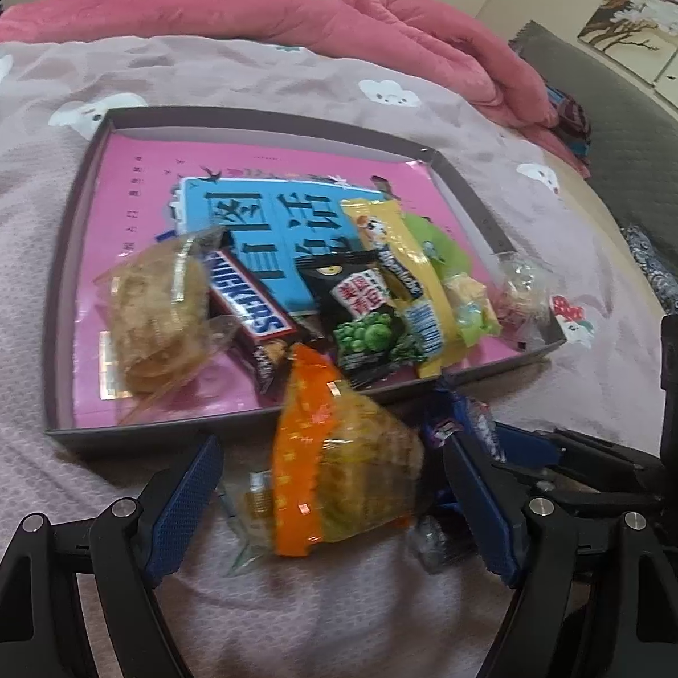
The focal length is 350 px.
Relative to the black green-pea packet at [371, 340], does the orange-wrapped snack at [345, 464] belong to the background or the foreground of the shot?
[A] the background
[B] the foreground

B

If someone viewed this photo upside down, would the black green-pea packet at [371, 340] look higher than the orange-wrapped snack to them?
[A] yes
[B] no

B

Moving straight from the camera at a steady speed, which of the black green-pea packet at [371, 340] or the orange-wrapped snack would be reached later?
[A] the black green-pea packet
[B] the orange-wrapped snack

A

